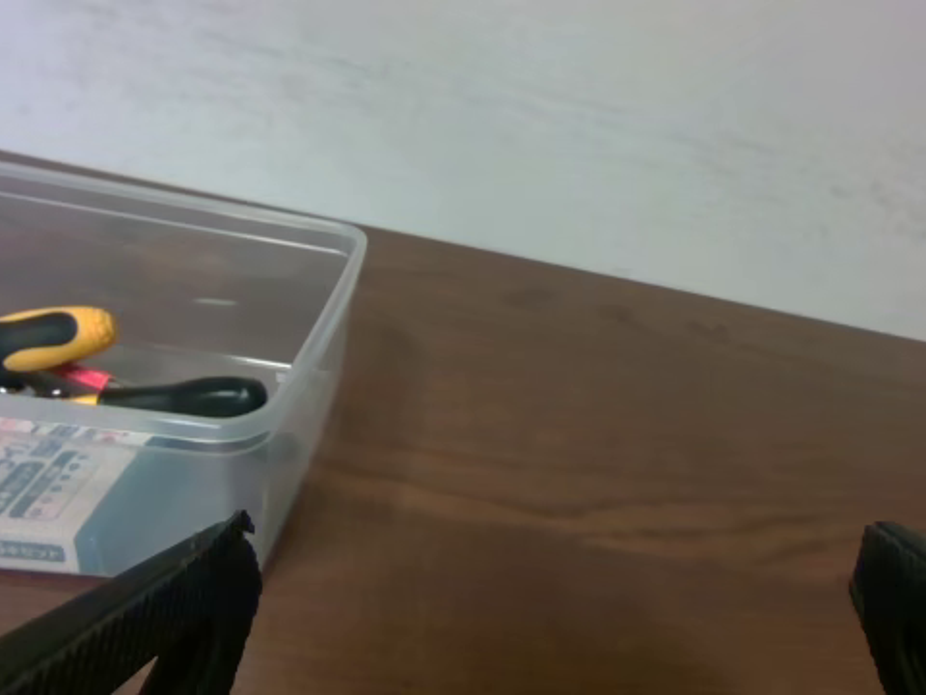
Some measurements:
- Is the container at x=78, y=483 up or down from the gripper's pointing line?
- You'd move down.
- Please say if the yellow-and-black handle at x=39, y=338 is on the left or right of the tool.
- Looks like left.
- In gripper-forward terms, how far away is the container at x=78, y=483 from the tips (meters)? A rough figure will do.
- Around 0.14 meters forward.
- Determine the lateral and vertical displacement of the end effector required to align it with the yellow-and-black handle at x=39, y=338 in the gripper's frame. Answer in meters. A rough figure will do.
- Move 0.25 meters left and 0.05 meters down.
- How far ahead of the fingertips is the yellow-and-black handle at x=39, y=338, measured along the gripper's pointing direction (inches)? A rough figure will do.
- Looks like 8 inches.
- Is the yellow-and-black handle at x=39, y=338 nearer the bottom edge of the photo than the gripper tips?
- No.
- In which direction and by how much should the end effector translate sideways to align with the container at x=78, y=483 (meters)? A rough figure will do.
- Roughly 0.20 meters left.
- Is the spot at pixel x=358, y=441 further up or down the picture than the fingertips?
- In the picture, the spot at pixel x=358, y=441 appears further up.
